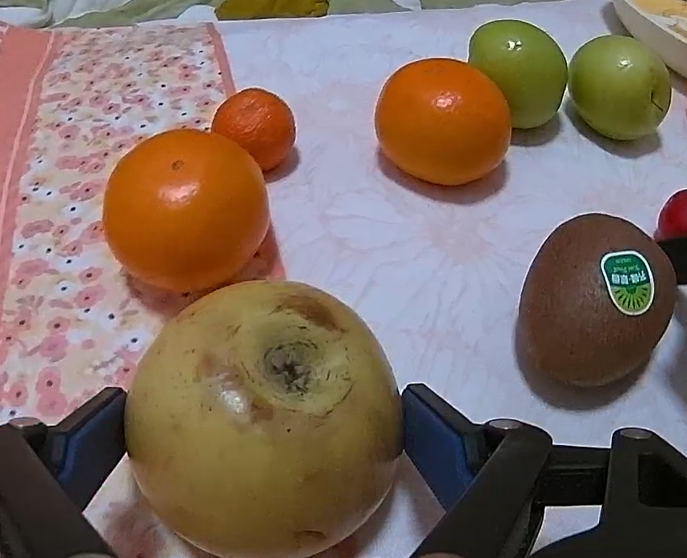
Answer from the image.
(1) how far away is the surface at column 492, row 342 from the camera in this shot
Solution: 20.3 centimetres
(2) Is the gap between the camera and the surface at column 268, row 174 smaller than 50 centimetres?
Solution: Yes
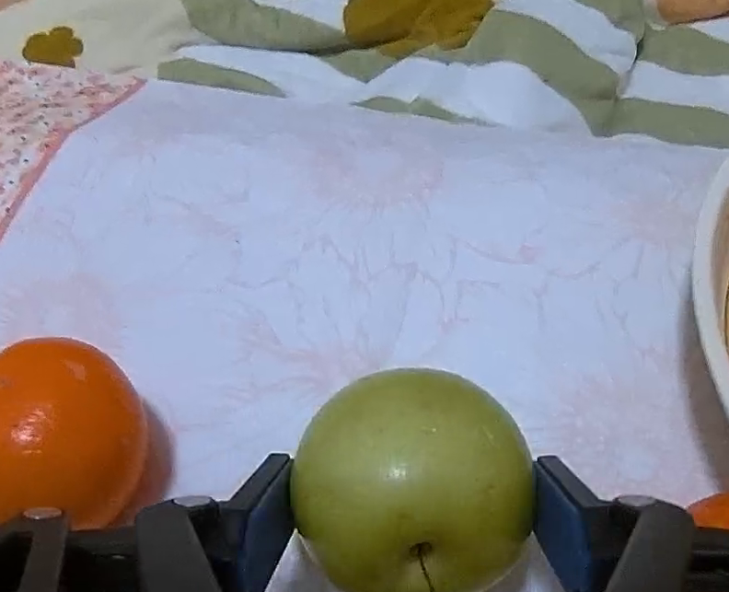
(3) how far away is the surface at column 19, row 120 from the camera in this shot
Solution: 30.5 centimetres
(4) Is the gap between the camera and the surface at column 259, row 404 smaller than 13 centimetres?
Solution: No
